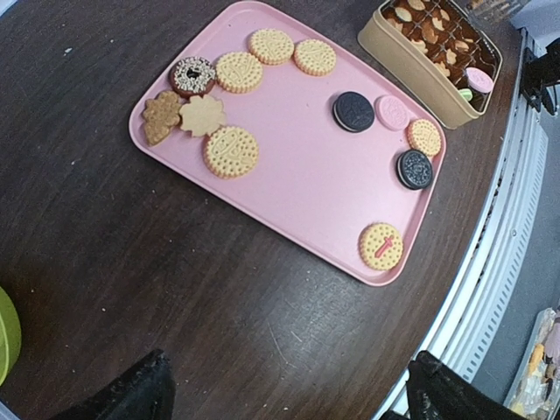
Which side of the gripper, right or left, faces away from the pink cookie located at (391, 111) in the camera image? Left
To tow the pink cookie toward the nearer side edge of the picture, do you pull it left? No
